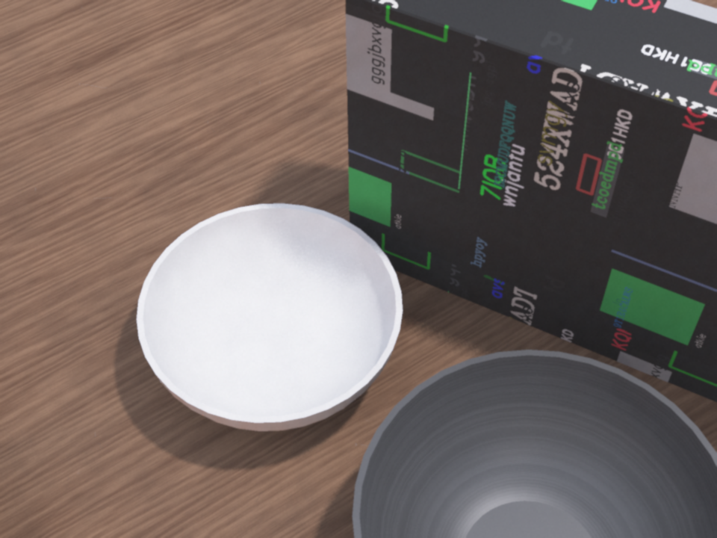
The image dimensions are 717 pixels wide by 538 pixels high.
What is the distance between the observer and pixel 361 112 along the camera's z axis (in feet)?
1.759

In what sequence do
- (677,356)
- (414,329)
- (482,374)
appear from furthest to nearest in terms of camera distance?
(414,329) > (677,356) > (482,374)

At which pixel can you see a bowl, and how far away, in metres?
(269,316), 0.601 metres

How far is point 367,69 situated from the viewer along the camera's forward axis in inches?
20.17

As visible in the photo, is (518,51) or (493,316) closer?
(518,51)

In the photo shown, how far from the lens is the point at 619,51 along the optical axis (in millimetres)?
460

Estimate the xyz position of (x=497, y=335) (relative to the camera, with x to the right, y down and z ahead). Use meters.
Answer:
(0.074, 0.035, 0.598)

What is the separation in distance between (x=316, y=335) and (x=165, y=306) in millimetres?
80

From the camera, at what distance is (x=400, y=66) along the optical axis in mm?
501

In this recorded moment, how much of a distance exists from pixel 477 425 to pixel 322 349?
9.7 cm

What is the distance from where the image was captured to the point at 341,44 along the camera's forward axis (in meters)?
0.731

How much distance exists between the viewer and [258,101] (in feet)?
2.299

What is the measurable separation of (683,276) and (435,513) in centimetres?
15.8

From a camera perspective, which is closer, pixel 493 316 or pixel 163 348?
pixel 163 348

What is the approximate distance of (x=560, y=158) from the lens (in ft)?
1.626

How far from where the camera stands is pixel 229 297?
60.5 centimetres

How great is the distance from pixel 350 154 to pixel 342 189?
9.5cm

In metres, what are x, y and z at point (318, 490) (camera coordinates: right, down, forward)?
(-0.019, 0.107, 0.545)
